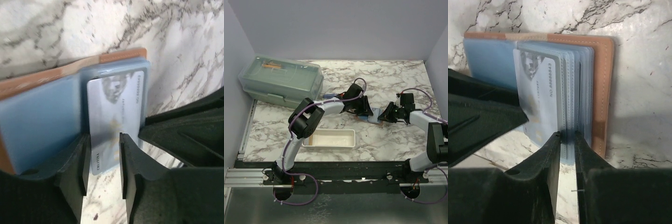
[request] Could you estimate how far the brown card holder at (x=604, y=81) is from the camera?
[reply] 133 mm
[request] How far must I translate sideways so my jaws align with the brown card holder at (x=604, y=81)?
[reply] Right by 26 mm
